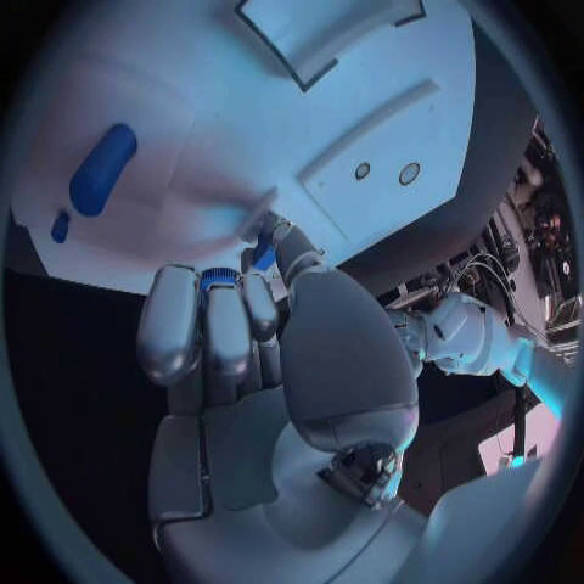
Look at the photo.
### Which of the surface at (358, 223) and the surface at (309, 135) is the camera farther from?
Options: the surface at (309, 135) | the surface at (358, 223)
the surface at (358, 223)

### Depth of the surface at (228, 189) from the viewer?
Options: 10.1 centimeters | 19.3 centimeters | 5.3 centimeters | 36.5 centimeters
10.1 centimeters

### Could you work out the distance between the surface at (309, 135) and the surface at (358, 223)?
Options: 15.1 centimeters | 9.9 centimeters | 4.2 centimeters | 6.5 centimeters
9.9 centimeters

